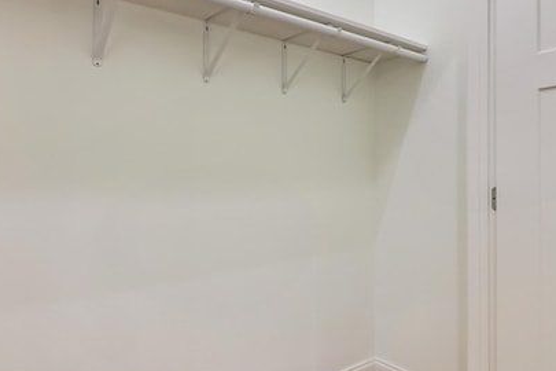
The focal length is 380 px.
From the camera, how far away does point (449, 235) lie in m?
1.86

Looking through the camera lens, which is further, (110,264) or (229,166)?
(229,166)

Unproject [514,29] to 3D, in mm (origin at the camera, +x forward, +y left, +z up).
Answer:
(1364, -821, 547)

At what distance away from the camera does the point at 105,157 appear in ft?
4.08

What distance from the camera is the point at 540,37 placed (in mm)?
1303

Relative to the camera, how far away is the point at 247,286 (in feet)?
5.33

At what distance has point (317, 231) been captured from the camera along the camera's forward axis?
6.17 ft

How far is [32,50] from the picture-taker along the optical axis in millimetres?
1103

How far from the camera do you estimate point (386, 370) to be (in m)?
2.11

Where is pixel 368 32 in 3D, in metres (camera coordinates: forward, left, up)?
(1.67, -0.39, 0.67)

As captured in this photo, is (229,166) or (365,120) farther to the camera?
(365,120)

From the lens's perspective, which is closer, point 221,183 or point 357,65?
point 221,183

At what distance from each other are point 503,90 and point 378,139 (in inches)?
31.0

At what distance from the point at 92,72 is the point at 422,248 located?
65.7 inches

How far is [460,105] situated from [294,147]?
30.9 inches

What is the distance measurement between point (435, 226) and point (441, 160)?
32 cm

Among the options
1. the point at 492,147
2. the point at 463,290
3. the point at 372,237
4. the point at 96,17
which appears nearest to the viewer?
the point at 96,17

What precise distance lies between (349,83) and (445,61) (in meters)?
0.46

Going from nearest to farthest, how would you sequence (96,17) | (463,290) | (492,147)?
(96,17), (492,147), (463,290)

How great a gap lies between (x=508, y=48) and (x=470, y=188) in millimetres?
522

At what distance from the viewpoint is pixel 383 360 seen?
6.99 feet

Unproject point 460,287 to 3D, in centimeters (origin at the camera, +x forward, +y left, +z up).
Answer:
(182, -83, -47)

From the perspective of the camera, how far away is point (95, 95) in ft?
4.00
